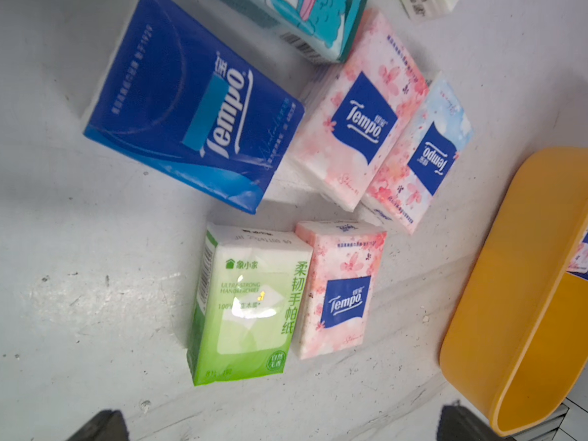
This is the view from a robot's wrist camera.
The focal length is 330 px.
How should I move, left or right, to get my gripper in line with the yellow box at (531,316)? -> Right.
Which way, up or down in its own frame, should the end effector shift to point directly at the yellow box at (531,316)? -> Down.
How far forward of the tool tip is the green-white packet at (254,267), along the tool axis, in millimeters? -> 70 mm.
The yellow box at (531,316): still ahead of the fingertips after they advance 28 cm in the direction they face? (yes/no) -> No.
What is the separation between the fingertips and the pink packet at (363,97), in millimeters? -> 129 mm.
